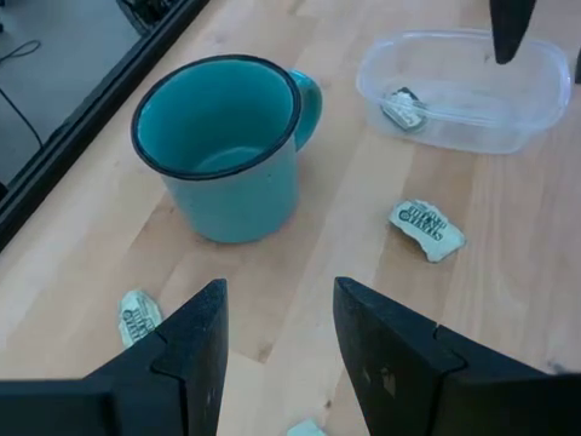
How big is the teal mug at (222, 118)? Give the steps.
True size ≈ 13.2 cm
Edge pixels: (198, 233), (236, 55)
Size in pixels = √((236 - 198)² + (233 - 55)²) = 182 px
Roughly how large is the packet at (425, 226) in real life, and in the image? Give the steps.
True size ≈ 4.9 cm
Edge pixels: (402, 203), (451, 252)
Size in pixels = √((451 - 402)² + (252 - 203)²) = 69 px
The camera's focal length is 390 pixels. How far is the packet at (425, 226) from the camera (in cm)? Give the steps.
Depth = focal length · true size / size in pixels = 390 · 4.9 / 69 = 27.7 cm
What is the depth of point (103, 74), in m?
1.936
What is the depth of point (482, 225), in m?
0.283
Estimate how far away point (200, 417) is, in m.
0.070
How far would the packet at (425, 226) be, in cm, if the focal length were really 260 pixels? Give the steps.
Depth = focal length · true size / size in pixels = 260 · 4.9 / 69 = 18.5 cm
